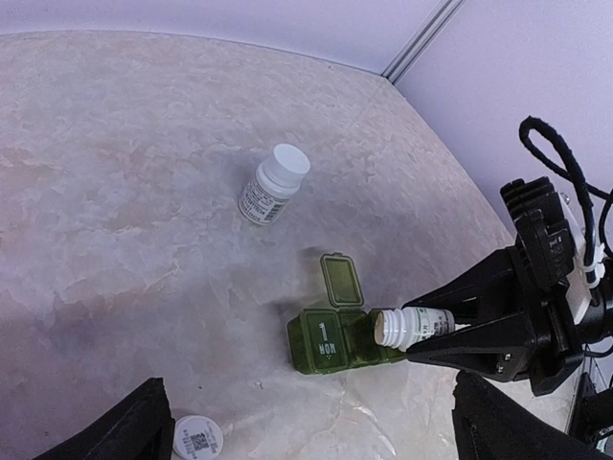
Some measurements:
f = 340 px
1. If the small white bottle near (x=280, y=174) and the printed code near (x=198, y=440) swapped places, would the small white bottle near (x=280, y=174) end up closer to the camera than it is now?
yes
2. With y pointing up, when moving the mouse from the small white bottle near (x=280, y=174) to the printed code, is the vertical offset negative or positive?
negative
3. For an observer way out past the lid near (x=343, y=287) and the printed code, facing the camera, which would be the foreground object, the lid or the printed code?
the lid
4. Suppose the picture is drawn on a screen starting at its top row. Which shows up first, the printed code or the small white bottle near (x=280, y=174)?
the small white bottle
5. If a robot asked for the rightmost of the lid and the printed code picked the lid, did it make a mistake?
no
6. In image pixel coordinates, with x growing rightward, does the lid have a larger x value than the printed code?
yes
